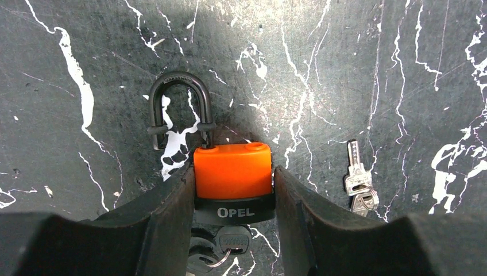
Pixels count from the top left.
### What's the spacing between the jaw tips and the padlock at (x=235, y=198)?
Approx. 22 mm.

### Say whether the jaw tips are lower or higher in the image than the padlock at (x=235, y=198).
Higher.

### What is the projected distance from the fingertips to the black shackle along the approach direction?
Approx. 23 mm.

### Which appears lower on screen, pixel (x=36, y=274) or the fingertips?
Pixel (x=36, y=274).

